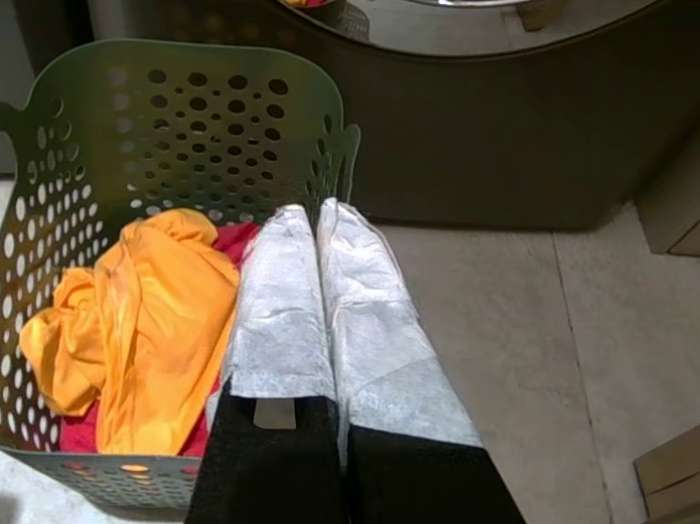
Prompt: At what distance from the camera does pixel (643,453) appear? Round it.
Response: 80 centimeters

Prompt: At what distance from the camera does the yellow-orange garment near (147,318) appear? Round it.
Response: 59 centimeters

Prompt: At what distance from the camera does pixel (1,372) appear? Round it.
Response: 49 centimeters

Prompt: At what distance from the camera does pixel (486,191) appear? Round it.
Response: 84 centimeters

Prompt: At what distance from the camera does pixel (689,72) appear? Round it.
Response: 69 centimeters

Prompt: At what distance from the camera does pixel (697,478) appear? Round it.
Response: 70 centimeters

